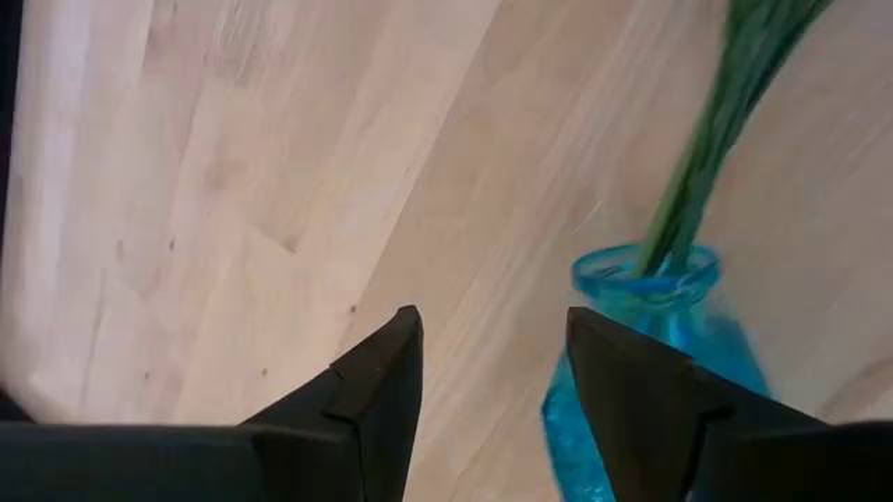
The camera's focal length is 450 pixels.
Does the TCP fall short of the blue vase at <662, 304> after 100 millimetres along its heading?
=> No
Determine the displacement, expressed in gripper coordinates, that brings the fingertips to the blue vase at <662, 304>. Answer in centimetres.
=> 7.3 centimetres right / 2.3 centimetres down / 6.3 centimetres forward
